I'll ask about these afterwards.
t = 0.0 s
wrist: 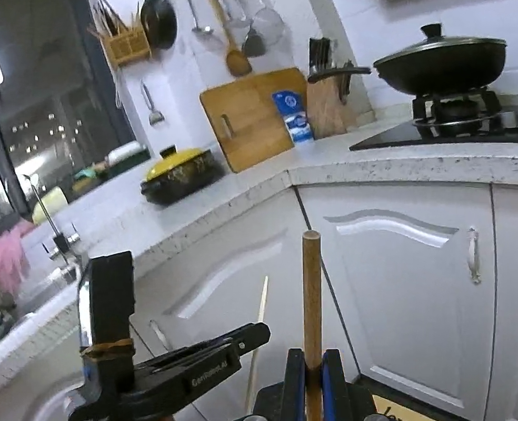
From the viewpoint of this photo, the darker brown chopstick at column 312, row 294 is 11 cm away.
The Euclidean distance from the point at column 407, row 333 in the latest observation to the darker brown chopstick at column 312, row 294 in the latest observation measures 71 cm.
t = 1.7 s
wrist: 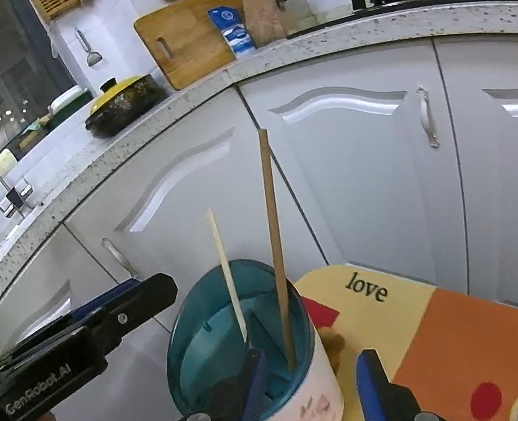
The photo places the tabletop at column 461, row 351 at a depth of 23 cm.
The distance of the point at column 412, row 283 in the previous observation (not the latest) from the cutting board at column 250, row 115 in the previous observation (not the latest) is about 71 cm.
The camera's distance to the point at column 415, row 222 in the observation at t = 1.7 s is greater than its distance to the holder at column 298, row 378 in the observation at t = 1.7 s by 46 cm.
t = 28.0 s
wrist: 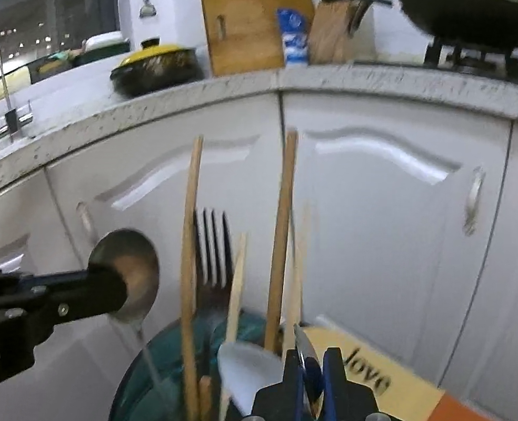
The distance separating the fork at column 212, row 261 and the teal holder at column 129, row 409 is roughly 10 cm.
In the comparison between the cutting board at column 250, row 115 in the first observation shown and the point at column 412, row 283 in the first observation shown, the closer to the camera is the point at column 412, row 283 in the first observation shown.
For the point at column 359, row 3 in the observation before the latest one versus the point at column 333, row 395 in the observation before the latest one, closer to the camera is the point at column 333, row 395 in the observation before the latest one.
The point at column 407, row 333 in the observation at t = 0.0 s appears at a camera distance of 68 cm.
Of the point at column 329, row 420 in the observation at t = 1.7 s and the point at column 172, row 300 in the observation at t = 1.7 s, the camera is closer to the point at column 172, row 300 in the observation at t = 1.7 s.
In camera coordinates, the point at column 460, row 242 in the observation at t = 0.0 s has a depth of 47 cm.
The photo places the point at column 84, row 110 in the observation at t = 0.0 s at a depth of 113 cm.
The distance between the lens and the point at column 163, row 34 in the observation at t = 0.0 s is 97 cm.
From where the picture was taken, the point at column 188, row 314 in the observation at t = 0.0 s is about 63 cm away.
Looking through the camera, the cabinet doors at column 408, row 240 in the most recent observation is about 53 cm away.
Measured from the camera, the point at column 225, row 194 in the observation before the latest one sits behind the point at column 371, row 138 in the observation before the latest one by 16 cm.
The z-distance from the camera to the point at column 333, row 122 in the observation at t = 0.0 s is 102 cm.
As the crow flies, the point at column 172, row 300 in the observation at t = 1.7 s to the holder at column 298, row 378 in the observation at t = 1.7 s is 9 cm.
